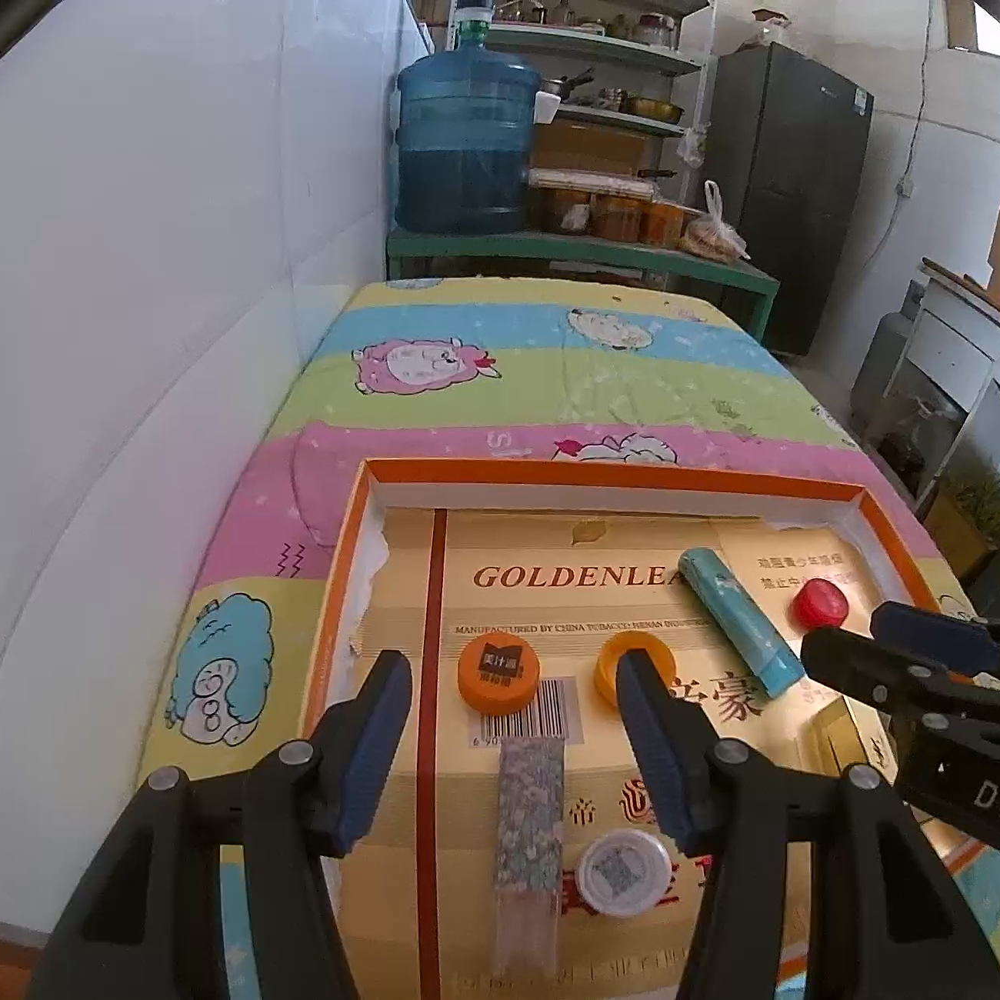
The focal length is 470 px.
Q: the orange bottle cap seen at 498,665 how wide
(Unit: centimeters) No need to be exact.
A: Looks like 3 centimeters.
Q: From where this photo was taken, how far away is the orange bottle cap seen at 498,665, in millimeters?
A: I'd say 164 millimeters.
